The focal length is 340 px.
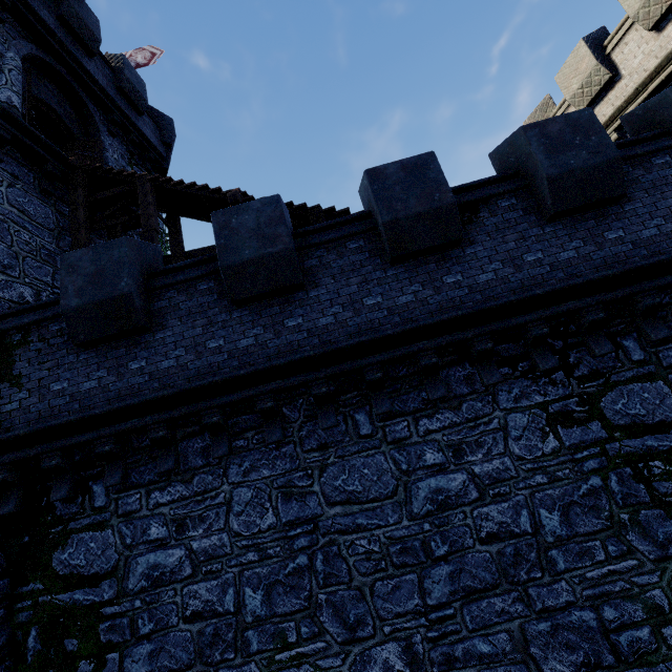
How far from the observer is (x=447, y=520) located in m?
5.56

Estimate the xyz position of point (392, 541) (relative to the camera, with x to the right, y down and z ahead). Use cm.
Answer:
(93, 339, 555)

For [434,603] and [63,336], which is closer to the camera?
[434,603]

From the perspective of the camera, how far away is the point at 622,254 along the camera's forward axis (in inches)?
235

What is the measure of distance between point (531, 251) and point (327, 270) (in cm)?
376

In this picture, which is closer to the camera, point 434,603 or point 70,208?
point 434,603

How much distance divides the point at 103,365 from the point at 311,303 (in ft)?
13.3

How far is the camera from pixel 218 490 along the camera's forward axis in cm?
599

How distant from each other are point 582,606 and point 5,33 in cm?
1887

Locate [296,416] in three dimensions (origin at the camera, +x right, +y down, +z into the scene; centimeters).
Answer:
(-73, 148, 621)

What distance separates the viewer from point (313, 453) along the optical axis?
6016 millimetres

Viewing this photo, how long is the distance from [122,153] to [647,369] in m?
17.9

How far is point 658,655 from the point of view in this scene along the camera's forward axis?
4879mm

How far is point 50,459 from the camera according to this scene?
6027mm

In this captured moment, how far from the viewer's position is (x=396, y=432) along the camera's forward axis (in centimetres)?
599

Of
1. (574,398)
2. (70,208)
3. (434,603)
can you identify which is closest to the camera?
(434,603)

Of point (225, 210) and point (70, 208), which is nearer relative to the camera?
point (225, 210)

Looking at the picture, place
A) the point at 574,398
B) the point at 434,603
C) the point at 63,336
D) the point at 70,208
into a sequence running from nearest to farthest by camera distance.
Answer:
the point at 434,603, the point at 574,398, the point at 63,336, the point at 70,208

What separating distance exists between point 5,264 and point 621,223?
12.8 m

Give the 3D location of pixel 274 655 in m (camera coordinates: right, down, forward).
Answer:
(-0.96, 5.02, 5.28)

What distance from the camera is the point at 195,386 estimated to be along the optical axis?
595 centimetres

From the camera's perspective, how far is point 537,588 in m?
5.21

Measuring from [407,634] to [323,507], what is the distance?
221 cm
